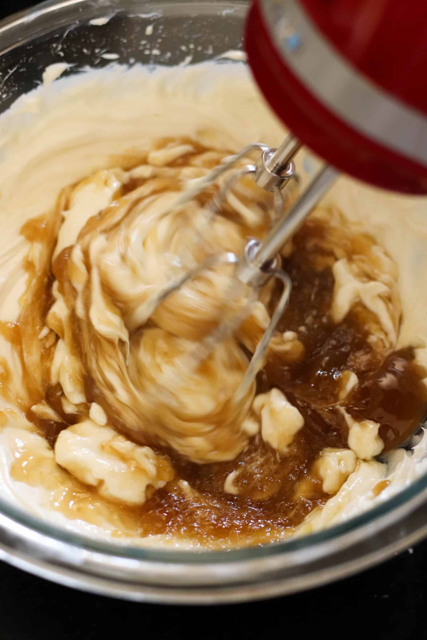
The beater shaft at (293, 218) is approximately 0.7 cm in width.
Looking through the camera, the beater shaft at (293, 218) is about 33.6 cm away.
